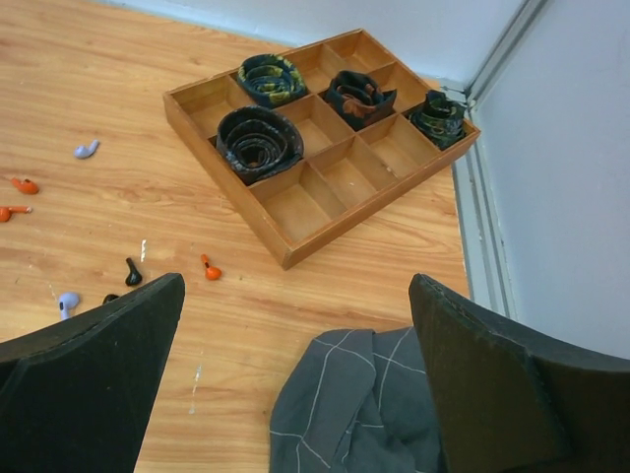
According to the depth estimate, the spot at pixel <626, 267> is 37 cm from the camera.
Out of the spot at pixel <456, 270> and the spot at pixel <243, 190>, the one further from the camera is the spot at pixel <456, 270>.
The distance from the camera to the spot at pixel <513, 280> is 53 cm.
